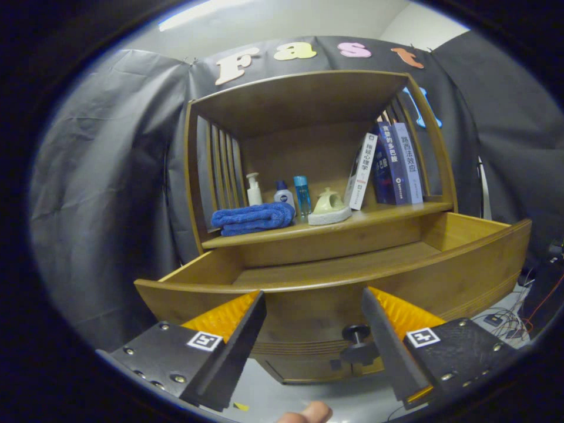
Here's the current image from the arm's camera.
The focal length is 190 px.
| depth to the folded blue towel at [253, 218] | 40.1 centimetres |
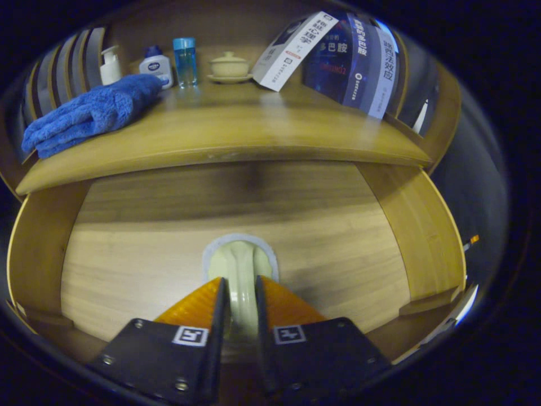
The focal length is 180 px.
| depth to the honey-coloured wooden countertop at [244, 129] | 13.9 centimetres |
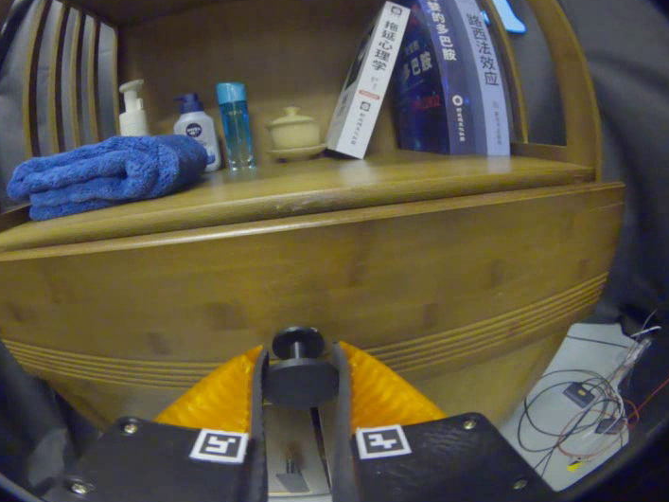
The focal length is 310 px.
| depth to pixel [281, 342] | 15.6 centimetres |
